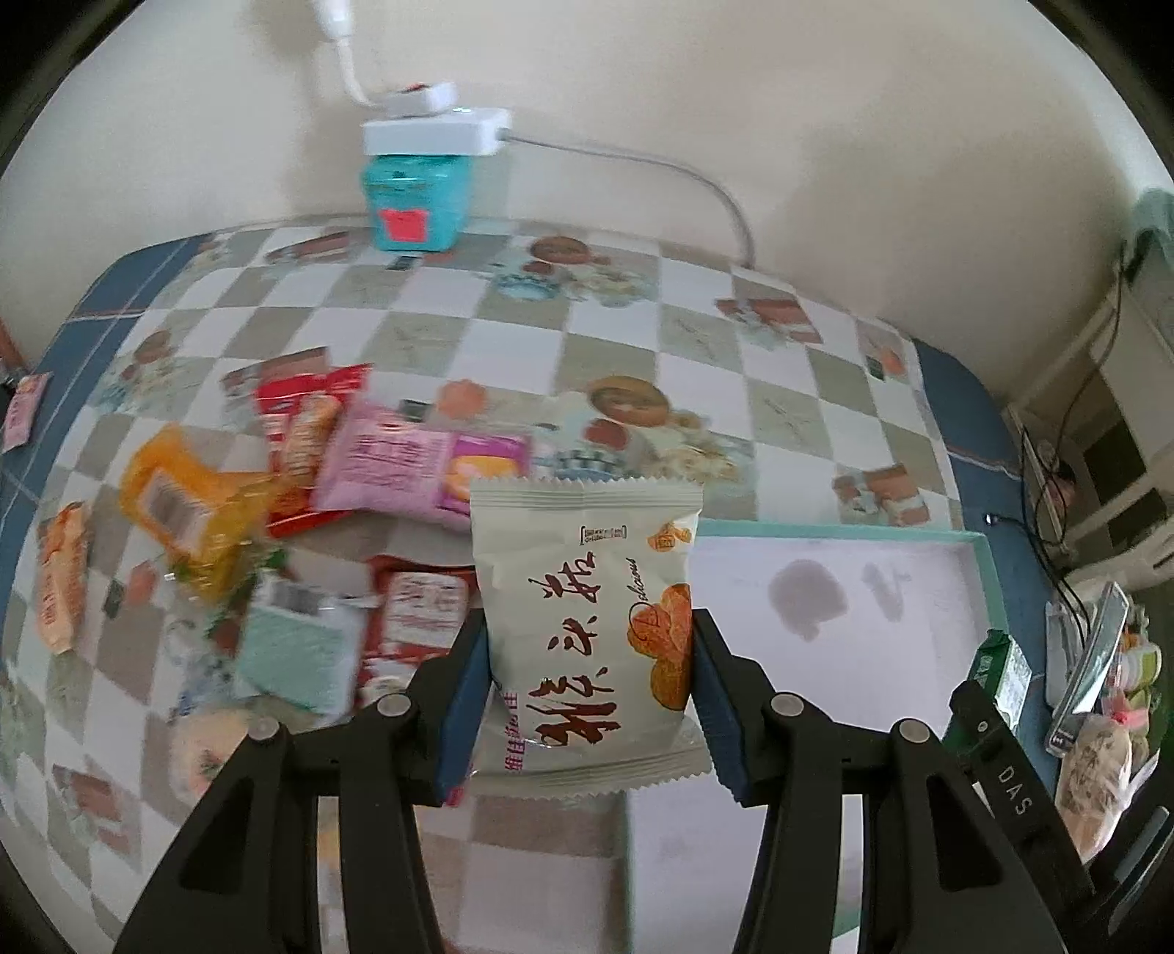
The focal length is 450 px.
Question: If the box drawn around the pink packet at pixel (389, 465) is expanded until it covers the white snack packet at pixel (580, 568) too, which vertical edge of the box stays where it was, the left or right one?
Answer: Left.

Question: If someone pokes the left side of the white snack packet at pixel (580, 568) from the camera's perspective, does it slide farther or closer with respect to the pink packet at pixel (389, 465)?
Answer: Farther.

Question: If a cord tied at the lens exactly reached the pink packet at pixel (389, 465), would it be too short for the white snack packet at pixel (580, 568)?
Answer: No.

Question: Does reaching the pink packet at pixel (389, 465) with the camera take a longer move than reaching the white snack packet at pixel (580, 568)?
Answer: Yes.

